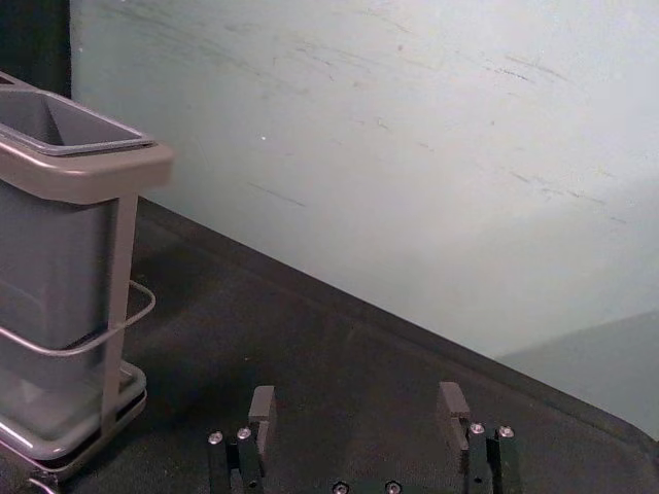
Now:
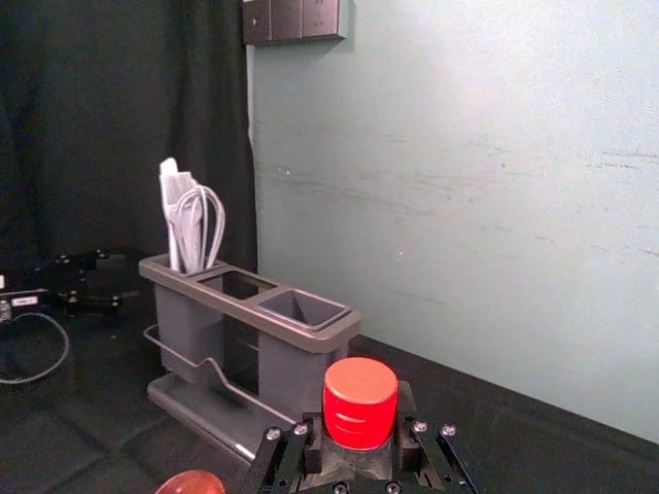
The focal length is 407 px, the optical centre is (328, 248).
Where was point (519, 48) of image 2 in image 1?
out of view
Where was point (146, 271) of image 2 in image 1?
out of view
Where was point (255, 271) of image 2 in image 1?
hidden
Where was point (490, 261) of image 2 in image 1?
[363, 163]
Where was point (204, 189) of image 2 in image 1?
out of view
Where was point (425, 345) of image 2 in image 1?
[276, 249]
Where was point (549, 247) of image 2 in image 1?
[426, 156]
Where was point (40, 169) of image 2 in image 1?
out of view
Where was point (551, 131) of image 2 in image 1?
[460, 16]
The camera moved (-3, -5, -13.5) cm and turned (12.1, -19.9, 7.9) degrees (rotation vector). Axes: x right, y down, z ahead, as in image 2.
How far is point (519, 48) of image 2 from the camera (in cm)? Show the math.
Same point in image 1: out of view, so can't triangulate
Estimated depth ≈ 66.2 cm
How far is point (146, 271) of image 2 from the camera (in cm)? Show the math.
Same point in image 1: out of view, so can't triangulate
Estimated depth ≈ 39.7 cm
